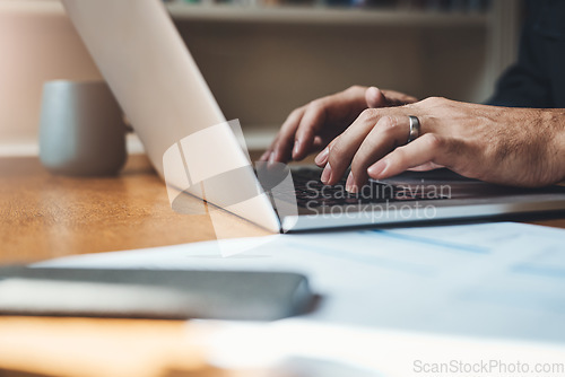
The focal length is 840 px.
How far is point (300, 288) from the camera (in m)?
0.446
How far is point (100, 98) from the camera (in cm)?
83.2
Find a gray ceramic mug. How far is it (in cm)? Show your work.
Location: (81, 129)
Opposite edges: (63, 80), (98, 175)
Size in the image = sqrt((98 - 63)^2 + (175 - 80)^2) = 101 px
Real size ≈ 10.0 cm
Depth = focal length * real size / size in the image = 840 * 10.0 / 101 = 83.2 cm
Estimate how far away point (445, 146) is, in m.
0.599
